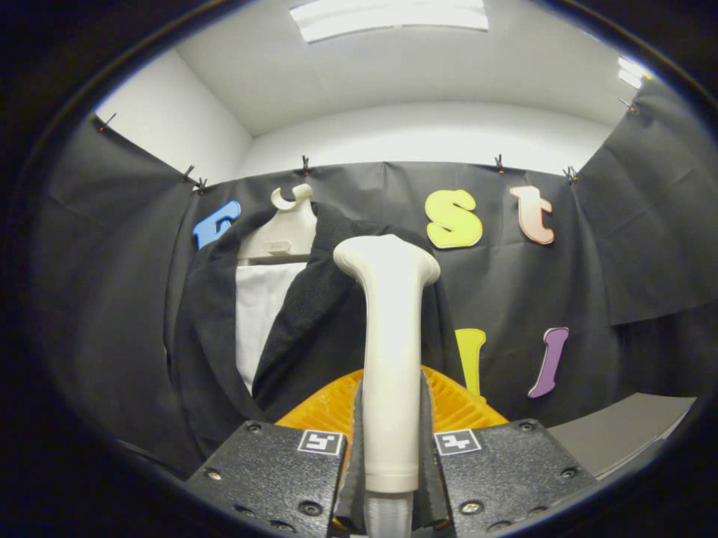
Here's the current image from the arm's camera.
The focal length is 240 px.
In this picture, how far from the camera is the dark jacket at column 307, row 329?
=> About 9.7 in
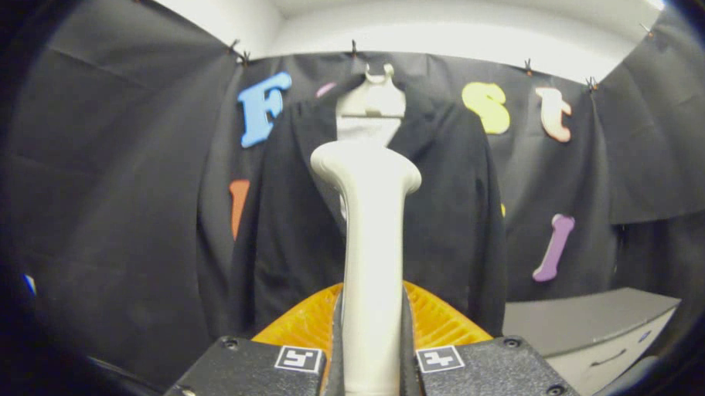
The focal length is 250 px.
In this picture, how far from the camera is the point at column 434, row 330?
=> About 3.4 in
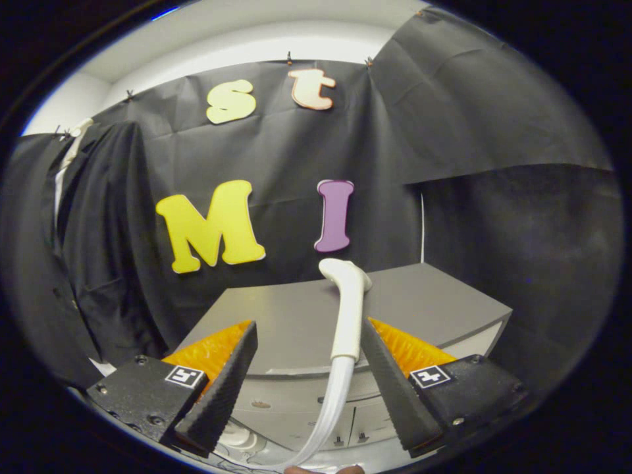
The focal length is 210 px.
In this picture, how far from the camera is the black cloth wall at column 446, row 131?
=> About 17.2 in
